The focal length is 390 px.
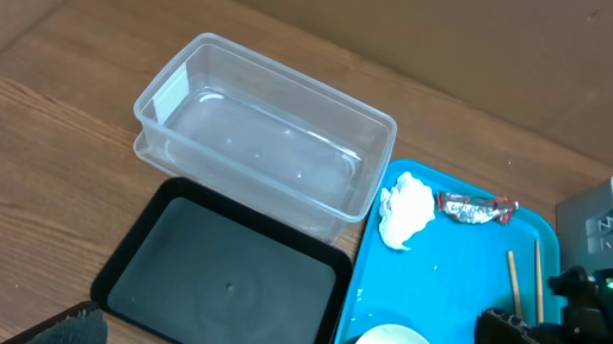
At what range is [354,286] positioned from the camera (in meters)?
0.515

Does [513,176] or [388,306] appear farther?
[513,176]

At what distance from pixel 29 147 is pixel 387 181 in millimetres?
518

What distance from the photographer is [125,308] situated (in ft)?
1.436

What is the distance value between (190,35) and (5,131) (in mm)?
333

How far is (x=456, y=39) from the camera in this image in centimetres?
68.4

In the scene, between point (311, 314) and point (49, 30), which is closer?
point (311, 314)

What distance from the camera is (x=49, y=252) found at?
0.449 m

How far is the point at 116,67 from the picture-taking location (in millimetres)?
619

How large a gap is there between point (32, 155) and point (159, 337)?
303mm

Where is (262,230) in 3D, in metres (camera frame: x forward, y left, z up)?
(0.524, 0.060, -0.080)

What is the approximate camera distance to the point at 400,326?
46.3 cm

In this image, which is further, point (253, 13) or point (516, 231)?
point (253, 13)

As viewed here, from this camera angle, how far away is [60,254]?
0.452 m

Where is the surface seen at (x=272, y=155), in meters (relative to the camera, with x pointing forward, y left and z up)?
(0.596, 0.053, 0.025)

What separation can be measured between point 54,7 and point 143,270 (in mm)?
502

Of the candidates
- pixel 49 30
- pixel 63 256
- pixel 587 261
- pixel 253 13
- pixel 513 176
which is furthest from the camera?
pixel 253 13

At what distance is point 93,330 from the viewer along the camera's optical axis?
0.285ft

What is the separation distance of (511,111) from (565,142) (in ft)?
0.420

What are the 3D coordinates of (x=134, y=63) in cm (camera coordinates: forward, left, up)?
(63.1, 28.3, 17.8)

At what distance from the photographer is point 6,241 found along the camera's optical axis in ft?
1.458

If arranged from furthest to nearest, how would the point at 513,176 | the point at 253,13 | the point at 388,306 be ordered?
1. the point at 253,13
2. the point at 513,176
3. the point at 388,306

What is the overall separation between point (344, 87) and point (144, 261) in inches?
17.83
